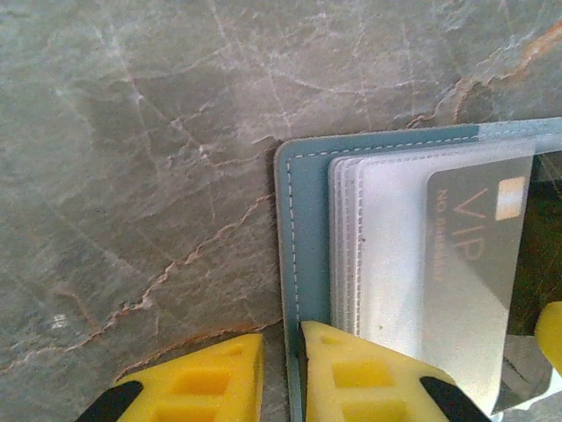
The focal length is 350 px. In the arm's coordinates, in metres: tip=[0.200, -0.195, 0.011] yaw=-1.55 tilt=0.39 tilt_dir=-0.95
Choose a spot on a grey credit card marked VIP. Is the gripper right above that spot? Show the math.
Grey credit card marked VIP: at (475, 214)
Going straight down, the gripper lands at: (280, 338)
Offset right in the picture ≈ 0.051 m
Offset up in the picture ≈ 0.033 m
Picture right, in the arm's axes = (cos(yaw), sin(yaw)) = (cos(-1.55), sin(-1.55)) = (0.021, -1.000)
Picture up, in the arm's axes = (-sin(yaw), cos(yaw)) = (1.000, 0.021)
Move = offset right × picture right + offset up × picture up = 0.051 × (0.021, -1.000) + 0.033 × (1.000, 0.021) = (0.034, -0.050) m
New position = tip + move = (0.200, -0.195) + (0.034, -0.050) = (0.234, -0.245) m
Distance to move = √(0.034² + (-0.050)²) = 0.060 m
Lined up (within 0.02 m)? 0.060 ≥ 0.02, so no
